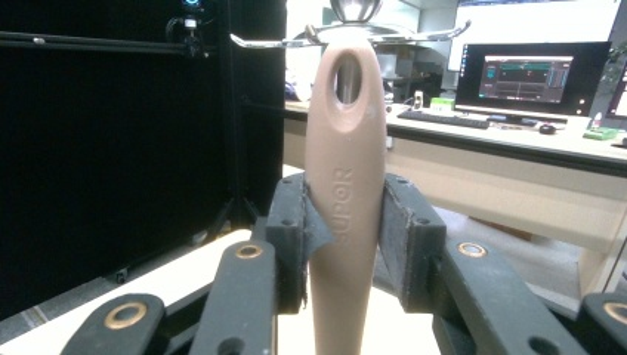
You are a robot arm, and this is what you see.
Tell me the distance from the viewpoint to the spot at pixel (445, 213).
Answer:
220 cm.
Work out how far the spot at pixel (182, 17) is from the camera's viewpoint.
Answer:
136 cm.
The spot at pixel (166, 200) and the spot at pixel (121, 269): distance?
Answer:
36 cm.
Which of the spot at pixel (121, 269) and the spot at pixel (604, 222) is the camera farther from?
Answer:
The spot at pixel (121, 269).
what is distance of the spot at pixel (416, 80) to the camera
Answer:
408 cm.
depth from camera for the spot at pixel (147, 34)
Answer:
128 cm.
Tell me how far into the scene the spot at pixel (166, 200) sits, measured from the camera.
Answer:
153 cm.
